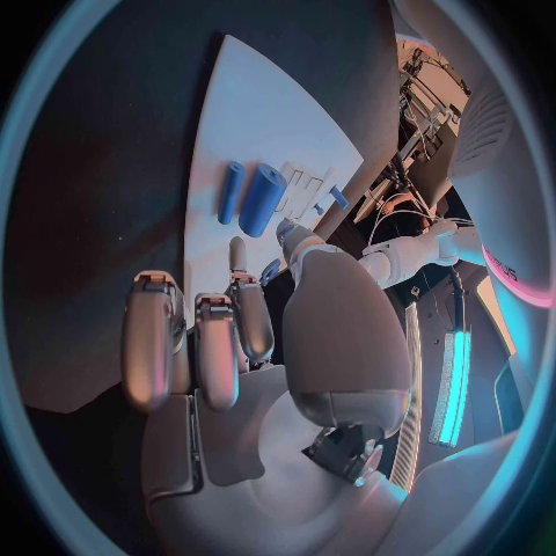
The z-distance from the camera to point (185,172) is 9.9 cm.
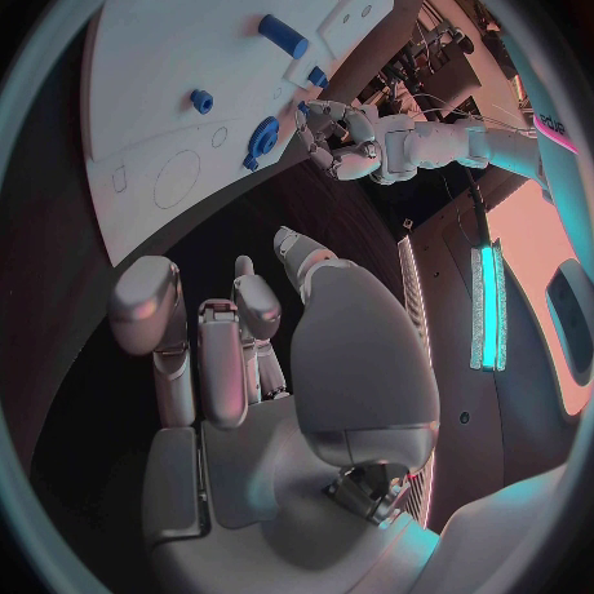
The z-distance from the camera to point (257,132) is 20.6 cm.
